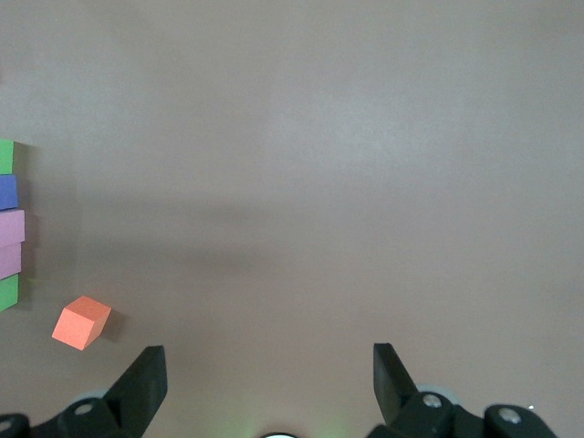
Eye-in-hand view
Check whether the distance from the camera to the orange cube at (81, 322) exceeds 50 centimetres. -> yes
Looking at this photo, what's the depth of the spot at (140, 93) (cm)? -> 61.3 centimetres
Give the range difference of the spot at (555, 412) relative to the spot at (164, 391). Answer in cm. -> 54.3 centimetres
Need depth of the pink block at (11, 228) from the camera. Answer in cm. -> 62.9 centimetres
